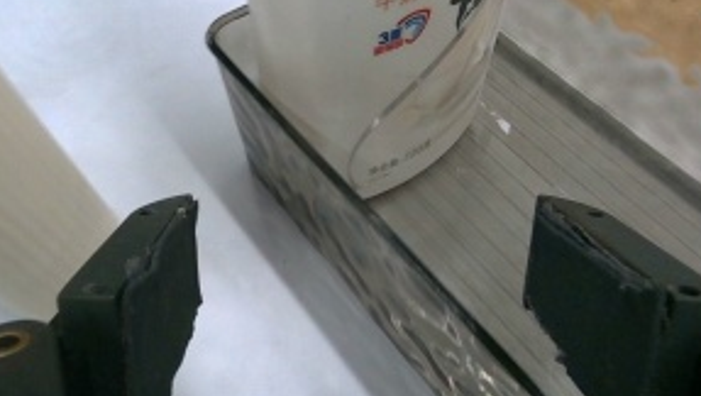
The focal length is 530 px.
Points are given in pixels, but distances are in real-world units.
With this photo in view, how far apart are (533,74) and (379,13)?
0.146 meters

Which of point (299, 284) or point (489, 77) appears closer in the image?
point (299, 284)

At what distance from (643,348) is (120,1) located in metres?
0.315

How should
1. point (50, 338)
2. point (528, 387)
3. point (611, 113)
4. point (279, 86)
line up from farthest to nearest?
1. point (611, 113)
2. point (279, 86)
3. point (528, 387)
4. point (50, 338)

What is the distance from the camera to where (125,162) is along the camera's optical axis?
0.795ft

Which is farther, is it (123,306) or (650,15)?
(650,15)

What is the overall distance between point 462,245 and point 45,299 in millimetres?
163

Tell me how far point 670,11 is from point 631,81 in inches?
1.42

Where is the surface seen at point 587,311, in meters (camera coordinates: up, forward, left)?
(-0.018, 0.085, -0.037)

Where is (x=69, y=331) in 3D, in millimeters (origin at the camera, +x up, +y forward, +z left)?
(-17, 66, 36)

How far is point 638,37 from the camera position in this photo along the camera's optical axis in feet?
0.732

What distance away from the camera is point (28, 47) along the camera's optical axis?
0.281 metres

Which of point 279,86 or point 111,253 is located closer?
point 111,253

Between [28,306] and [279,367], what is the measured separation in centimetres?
9.8

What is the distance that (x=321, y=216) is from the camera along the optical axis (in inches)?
7.15

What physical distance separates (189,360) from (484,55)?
15.8 centimetres

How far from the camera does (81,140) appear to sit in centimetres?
24.9

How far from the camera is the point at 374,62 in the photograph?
0.524ft

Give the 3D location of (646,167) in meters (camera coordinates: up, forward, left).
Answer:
(0.013, 0.239, -0.128)

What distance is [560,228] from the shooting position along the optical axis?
0.092 metres

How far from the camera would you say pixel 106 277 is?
0.229ft

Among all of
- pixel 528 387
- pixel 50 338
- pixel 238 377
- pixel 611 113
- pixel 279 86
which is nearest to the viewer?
pixel 50 338

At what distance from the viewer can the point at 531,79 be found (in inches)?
10.43
